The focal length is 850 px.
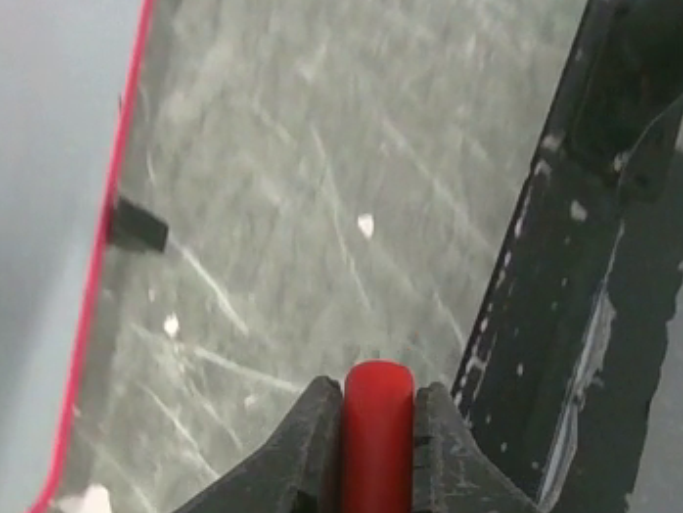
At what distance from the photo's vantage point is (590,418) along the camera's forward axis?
0.433 m

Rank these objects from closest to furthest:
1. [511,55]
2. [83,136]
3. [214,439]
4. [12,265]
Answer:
[12,265] → [83,136] → [214,439] → [511,55]

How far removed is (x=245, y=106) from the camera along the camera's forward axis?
1.337 feet

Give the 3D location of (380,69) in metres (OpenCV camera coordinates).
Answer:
(0.022, -0.096, 0.442)

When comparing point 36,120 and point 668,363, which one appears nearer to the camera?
point 36,120

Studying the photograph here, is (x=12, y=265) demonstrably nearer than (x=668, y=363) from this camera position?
Yes

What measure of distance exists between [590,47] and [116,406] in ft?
1.115

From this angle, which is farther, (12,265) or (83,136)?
(83,136)

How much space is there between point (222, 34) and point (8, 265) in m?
0.176

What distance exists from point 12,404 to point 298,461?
8.38 inches

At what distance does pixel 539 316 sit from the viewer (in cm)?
44.0

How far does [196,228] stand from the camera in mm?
383

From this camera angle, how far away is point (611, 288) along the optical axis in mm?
459

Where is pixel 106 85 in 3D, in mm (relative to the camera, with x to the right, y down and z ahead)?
(-90, -66, 341)

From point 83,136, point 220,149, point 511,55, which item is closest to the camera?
point 83,136

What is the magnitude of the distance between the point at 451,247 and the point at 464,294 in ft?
0.083

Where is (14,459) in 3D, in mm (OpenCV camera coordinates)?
(-108, 68, 288)

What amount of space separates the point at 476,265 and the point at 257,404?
0.137 m

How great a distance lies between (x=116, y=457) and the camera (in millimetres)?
346

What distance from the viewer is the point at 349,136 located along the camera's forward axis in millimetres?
425

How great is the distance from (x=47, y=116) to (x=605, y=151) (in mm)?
305

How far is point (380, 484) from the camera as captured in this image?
115 mm

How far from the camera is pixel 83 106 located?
1.065ft
